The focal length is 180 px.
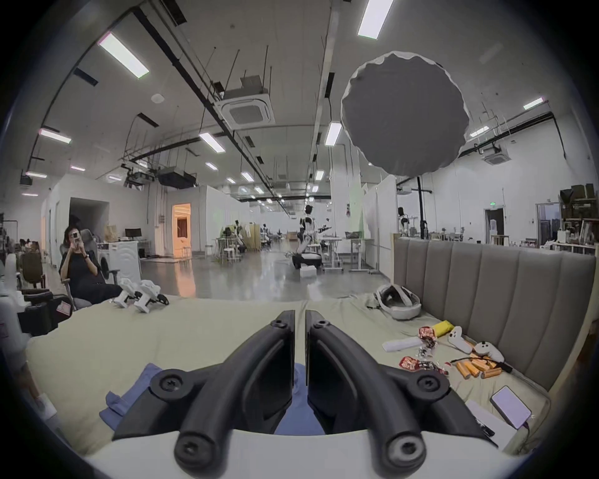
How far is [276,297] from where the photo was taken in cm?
251.3

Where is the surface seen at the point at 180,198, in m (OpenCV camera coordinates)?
(-5.151, -1.816, 6.475)

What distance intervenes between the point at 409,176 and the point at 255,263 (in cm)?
477.5

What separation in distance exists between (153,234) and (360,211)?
7.564m

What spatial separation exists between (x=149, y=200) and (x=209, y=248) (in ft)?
11.436

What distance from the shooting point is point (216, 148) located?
4.368 metres

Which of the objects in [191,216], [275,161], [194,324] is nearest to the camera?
[194,324]

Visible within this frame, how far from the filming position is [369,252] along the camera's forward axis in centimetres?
397.2

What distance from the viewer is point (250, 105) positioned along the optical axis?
2.585m

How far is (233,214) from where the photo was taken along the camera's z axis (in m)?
7.588

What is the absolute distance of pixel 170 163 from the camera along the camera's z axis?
5.665 meters

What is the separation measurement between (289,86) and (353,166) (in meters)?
3.527

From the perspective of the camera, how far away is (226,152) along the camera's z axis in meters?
6.204

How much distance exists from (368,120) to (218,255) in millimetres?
6356

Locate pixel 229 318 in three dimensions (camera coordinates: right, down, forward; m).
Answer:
(-0.348, 0.389, 0.785)

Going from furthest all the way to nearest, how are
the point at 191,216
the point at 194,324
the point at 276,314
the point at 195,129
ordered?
the point at 191,216
the point at 195,129
the point at 276,314
the point at 194,324

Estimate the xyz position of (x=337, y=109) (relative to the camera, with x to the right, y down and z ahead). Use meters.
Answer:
(1.240, -4.232, 4.678)

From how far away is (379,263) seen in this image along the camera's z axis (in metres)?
3.311

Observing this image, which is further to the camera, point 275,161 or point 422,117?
point 275,161

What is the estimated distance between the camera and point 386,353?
0.472 metres

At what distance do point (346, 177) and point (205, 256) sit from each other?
6.074m

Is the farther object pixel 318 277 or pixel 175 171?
pixel 175 171

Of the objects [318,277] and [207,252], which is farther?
[207,252]
